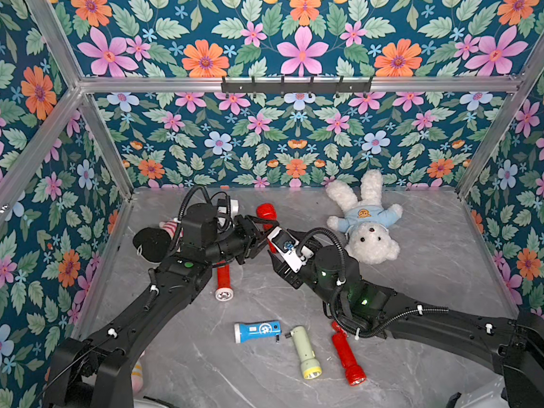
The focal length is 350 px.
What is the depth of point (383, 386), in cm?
82.5
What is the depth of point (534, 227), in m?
0.94
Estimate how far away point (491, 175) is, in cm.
111.7
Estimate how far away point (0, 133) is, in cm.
71.8
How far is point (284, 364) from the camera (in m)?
0.85
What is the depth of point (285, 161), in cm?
117.6
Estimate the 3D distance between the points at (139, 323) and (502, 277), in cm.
104.7
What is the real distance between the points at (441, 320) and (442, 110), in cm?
73.7
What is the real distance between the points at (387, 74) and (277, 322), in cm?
71.9
